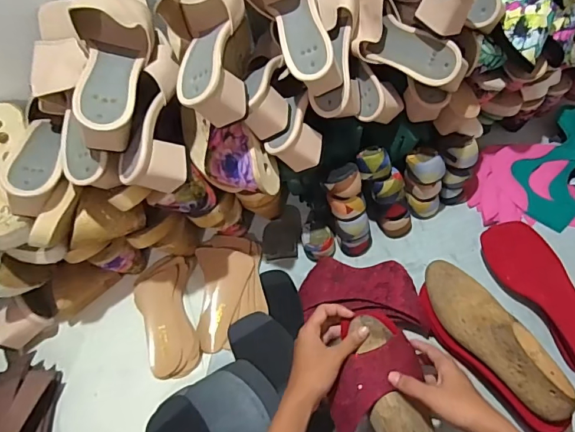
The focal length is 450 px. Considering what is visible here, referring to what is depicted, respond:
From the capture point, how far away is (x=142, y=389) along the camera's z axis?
0.660m

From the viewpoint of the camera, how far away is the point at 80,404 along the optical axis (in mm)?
673

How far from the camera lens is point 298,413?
1.582 feet

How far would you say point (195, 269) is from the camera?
0.739 metres

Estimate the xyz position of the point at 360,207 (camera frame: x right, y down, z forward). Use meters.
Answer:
(0.110, -0.013, 0.649)

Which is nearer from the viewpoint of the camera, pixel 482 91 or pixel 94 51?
pixel 94 51

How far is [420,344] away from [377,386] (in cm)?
7.8

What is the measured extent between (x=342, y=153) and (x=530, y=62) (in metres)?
0.288

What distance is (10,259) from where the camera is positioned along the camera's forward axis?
0.639 m

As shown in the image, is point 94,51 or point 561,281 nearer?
point 94,51

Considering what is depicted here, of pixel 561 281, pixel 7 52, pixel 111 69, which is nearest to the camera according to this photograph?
pixel 111 69

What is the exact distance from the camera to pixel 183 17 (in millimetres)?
590

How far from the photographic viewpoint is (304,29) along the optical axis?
523 millimetres

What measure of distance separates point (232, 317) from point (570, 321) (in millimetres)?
472

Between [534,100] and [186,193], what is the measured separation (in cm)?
54.4

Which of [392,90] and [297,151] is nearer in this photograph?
[297,151]

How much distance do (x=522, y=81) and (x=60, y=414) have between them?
0.798 meters

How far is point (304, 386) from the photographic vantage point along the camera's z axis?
1.663ft

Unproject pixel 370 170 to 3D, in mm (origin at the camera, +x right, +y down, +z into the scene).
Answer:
(123, -66, 639)

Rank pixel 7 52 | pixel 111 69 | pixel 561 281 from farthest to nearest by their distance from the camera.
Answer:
pixel 7 52 → pixel 561 281 → pixel 111 69

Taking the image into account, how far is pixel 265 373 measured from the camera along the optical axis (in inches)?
25.38

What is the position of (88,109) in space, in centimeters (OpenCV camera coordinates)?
(-20.0, -11.0, 48.7)

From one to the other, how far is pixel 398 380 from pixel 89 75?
0.480 m
